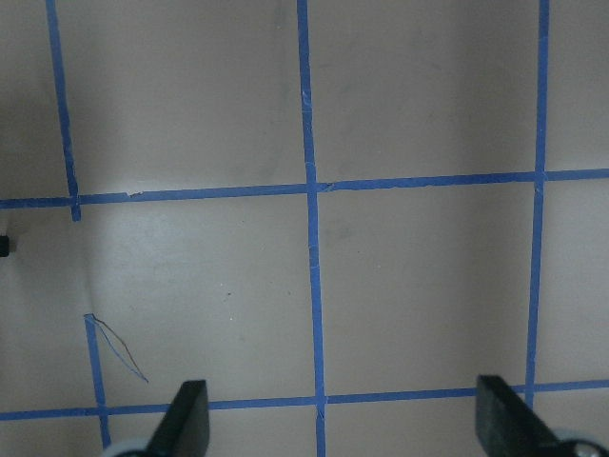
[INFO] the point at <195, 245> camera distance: 18.3 inches
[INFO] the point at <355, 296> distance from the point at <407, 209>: 4.3 inches
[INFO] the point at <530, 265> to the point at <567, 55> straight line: 8.5 inches
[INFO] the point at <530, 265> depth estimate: 18.7 inches
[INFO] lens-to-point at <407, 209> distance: 18.2 inches
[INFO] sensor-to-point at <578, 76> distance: 17.4 inches
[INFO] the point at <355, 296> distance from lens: 18.8 inches
